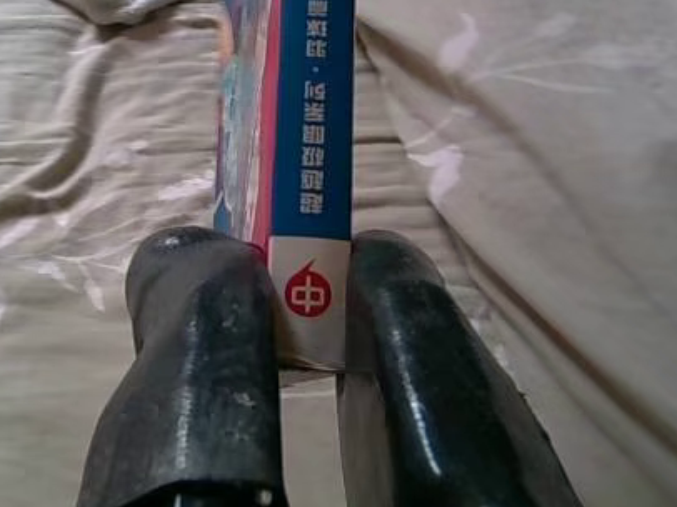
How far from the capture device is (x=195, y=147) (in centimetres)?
47.1

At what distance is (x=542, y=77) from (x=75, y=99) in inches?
13.03

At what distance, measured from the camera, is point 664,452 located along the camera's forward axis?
29.8 cm

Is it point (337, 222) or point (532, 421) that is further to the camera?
point (337, 222)

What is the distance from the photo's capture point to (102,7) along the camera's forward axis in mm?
528

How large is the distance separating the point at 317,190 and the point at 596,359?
0.860 feet

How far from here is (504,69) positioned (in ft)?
1.299

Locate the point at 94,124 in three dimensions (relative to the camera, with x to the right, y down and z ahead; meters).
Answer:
(-0.182, -0.096, 0.473)

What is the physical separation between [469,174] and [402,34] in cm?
11.7

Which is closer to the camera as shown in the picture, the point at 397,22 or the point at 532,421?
the point at 532,421

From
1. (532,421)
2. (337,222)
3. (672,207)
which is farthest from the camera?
(672,207)

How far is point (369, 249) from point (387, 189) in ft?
1.225

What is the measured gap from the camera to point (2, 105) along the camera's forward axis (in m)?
0.471

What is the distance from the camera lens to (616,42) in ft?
1.327

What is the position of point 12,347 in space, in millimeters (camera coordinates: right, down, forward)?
(-185, 54, 361)

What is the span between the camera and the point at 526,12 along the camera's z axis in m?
0.423

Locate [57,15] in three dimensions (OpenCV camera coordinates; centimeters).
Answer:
(-24.1, -20.4, 53.5)

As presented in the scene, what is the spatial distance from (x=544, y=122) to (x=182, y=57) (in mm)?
297

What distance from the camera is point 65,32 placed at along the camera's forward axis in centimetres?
52.6

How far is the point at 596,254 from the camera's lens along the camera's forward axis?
333mm

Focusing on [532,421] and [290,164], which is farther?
[290,164]

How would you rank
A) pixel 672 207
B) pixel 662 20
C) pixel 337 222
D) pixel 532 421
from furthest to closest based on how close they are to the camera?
pixel 662 20
pixel 672 207
pixel 337 222
pixel 532 421

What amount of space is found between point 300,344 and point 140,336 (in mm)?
21
